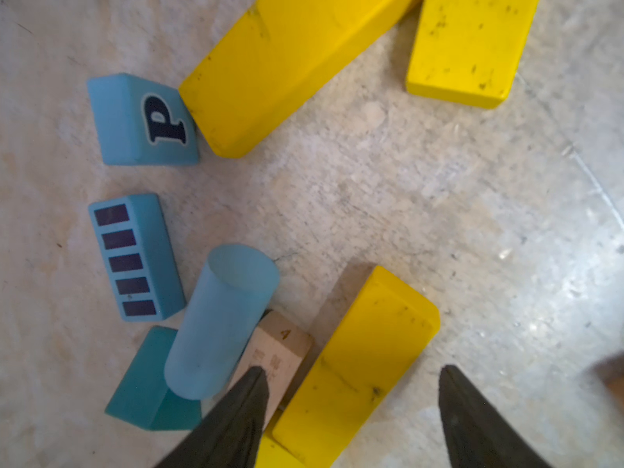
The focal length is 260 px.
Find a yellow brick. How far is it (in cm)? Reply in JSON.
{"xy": [470, 40], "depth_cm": 7.5}
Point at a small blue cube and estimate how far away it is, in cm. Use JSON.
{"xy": [142, 117], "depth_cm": 9.6}
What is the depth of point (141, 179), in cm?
13.2
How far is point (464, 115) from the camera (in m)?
0.09
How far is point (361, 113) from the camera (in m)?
0.10
